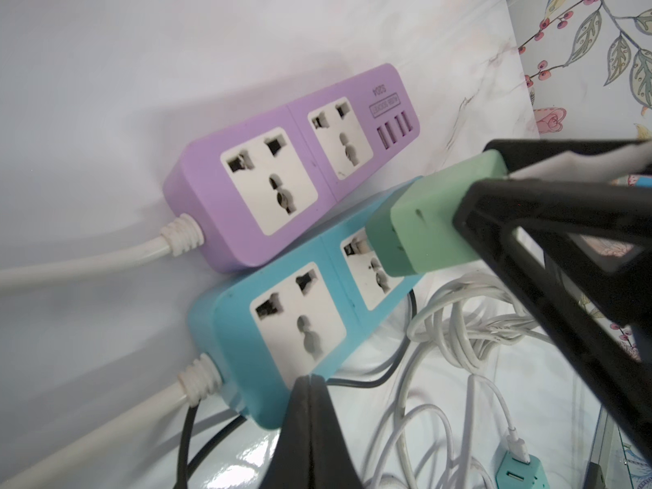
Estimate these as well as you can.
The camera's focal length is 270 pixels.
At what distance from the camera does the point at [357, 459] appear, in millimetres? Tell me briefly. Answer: Maybe 155 millimetres.
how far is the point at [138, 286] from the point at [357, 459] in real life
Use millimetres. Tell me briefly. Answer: Approximately 141 millimetres.
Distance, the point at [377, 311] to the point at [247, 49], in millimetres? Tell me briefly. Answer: Approximately 144 millimetres.
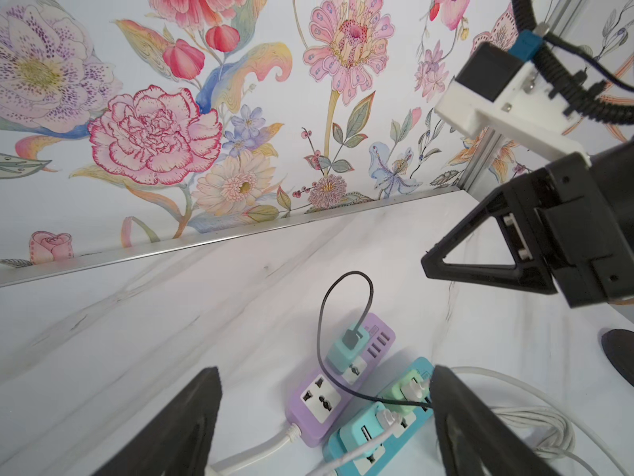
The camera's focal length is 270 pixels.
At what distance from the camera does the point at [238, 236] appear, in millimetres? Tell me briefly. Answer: Maybe 488 millimetres.
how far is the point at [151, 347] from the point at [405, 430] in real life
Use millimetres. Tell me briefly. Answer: Approximately 301 millimetres.
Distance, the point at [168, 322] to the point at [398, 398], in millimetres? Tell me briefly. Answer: Approximately 288 millimetres.
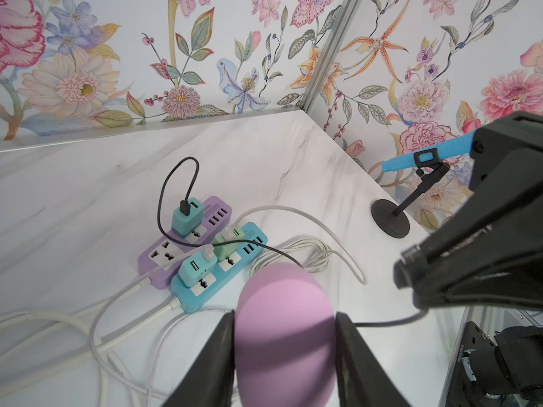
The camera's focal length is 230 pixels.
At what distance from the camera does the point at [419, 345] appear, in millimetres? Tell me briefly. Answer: Maybe 410 millimetres.
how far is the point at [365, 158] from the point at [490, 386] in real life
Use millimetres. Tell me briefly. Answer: Approximately 595 millimetres.
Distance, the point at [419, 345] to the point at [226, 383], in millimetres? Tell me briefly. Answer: Approximately 481 millimetres.
